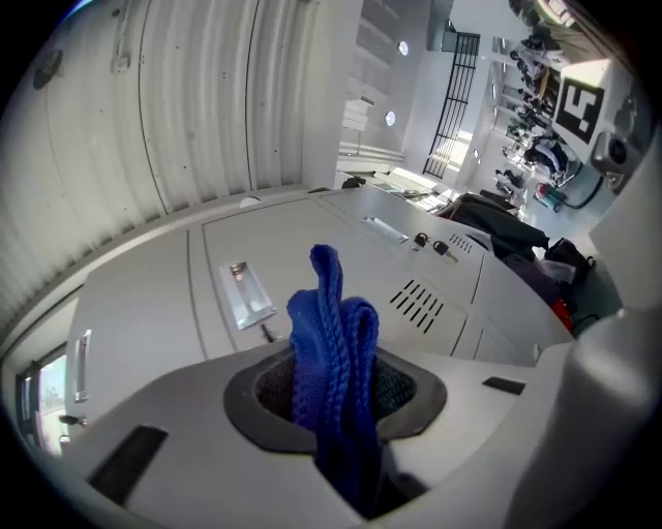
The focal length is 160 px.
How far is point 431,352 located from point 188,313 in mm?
279

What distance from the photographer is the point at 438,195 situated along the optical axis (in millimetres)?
4128

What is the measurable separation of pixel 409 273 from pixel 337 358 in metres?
0.21

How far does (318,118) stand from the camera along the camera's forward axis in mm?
972

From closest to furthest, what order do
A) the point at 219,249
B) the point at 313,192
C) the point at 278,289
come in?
the point at 278,289 < the point at 219,249 < the point at 313,192

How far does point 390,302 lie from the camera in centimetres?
19.1

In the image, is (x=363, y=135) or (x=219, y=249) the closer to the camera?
(x=219, y=249)

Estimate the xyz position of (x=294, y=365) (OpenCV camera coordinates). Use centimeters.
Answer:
(-2.0, 5.7, 7.6)

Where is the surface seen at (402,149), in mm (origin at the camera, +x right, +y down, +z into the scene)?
(2872, -4555, 5161)

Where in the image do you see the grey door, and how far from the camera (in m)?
(311,239), 0.267 m

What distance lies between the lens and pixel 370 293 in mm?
197

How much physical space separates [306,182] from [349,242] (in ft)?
4.64

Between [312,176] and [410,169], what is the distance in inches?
235.02

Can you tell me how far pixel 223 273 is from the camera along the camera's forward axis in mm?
187

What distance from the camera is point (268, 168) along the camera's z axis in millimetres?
1210

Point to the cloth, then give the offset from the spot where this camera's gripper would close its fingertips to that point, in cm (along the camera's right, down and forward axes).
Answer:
[331,342], offset (-0.8, -1.3, -3.6)

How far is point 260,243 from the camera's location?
0.24 m

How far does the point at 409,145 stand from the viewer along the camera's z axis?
191.16 inches

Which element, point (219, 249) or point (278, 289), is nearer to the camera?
point (278, 289)
